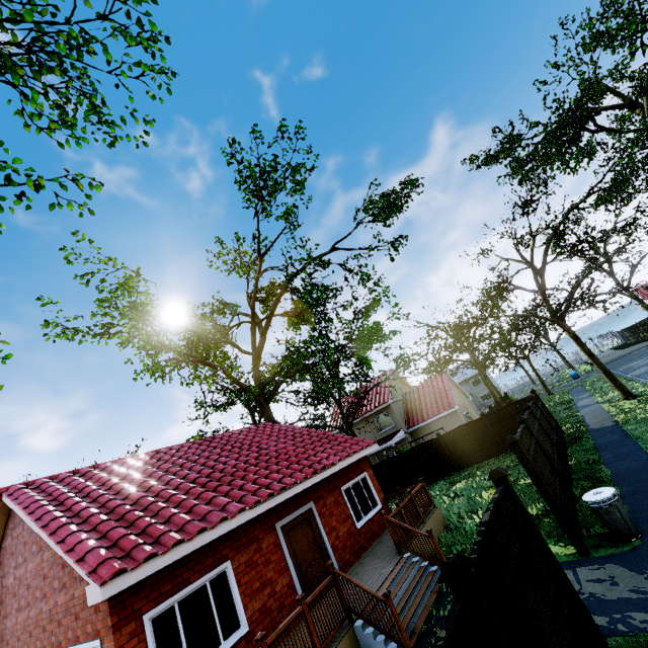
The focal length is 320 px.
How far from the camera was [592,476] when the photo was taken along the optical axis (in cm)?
1048

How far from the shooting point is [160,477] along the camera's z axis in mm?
9789

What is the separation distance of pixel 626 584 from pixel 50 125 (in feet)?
60.7

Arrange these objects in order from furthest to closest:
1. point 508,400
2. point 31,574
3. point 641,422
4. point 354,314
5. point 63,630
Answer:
point 508,400 > point 354,314 > point 641,422 > point 31,574 > point 63,630

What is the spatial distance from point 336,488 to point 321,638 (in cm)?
536

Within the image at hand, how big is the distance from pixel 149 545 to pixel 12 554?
6.03m

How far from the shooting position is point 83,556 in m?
6.11

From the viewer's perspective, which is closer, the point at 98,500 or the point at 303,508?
the point at 98,500

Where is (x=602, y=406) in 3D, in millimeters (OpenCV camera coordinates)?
(16600, 4911, 19281)

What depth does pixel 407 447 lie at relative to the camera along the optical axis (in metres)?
30.1

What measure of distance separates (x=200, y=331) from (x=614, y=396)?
27.9 metres

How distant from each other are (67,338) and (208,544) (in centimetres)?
1415

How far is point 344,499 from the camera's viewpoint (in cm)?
1164

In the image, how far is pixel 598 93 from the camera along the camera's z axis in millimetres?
26469

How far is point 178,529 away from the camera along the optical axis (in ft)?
23.2

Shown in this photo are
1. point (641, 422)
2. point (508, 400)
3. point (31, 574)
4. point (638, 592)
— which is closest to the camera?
point (638, 592)

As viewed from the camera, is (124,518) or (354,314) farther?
(354,314)

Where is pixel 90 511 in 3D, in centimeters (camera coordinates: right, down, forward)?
(-548, 441, 760)

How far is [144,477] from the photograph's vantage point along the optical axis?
32.4 ft

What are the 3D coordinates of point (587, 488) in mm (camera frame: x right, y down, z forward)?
(7784, 4856, 9562)

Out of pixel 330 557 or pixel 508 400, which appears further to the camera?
pixel 508 400

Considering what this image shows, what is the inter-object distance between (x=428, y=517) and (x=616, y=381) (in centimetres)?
1526

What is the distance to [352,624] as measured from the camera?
6.88 m
